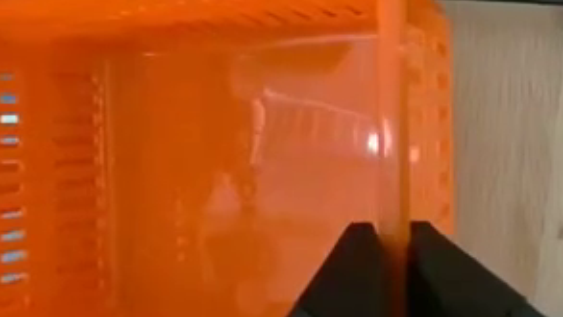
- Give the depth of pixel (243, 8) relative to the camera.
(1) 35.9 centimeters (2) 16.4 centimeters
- (2) 16.4 centimeters
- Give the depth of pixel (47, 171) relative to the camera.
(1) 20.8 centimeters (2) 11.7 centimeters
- (1) 20.8 centimeters
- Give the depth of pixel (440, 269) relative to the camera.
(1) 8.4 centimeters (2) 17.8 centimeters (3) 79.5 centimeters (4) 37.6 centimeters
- (1) 8.4 centimeters
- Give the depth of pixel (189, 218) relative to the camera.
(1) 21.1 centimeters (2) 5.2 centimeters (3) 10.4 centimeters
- (1) 21.1 centimeters
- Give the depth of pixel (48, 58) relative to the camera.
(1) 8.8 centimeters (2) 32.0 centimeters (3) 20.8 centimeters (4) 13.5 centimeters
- (3) 20.8 centimeters
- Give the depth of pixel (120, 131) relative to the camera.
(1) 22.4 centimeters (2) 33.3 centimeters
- (1) 22.4 centimeters
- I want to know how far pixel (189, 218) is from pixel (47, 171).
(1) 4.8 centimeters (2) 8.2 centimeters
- (1) 4.8 centimeters
